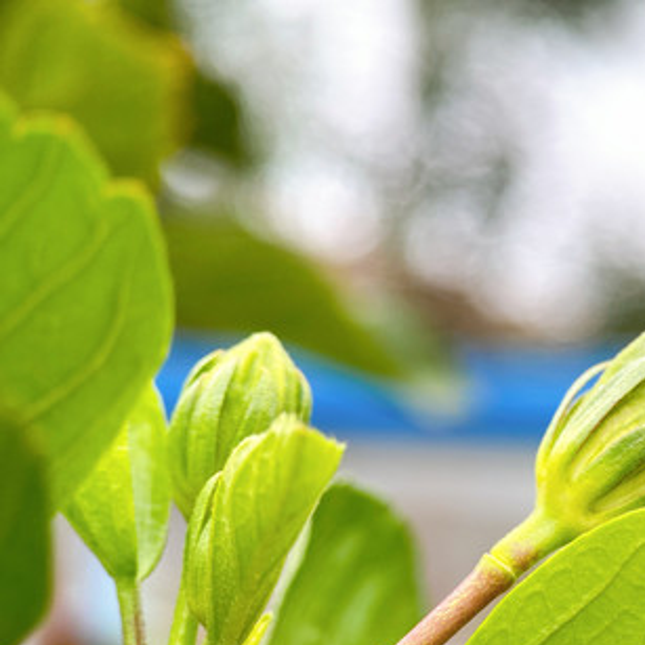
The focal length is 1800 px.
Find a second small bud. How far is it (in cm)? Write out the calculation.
Location: (230, 408)
Endpoints: (173, 490), (282, 347)
Apparent span = √((282 − 173)² + (490 − 347)²) = 180 px
True span ≈ 1.9 cm
Distance = focal length × true span / apparent span = 1800 × 1.9 / 180 = 19.0 cm
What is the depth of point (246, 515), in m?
0.17
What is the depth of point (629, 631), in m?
0.18
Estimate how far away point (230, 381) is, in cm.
19.3
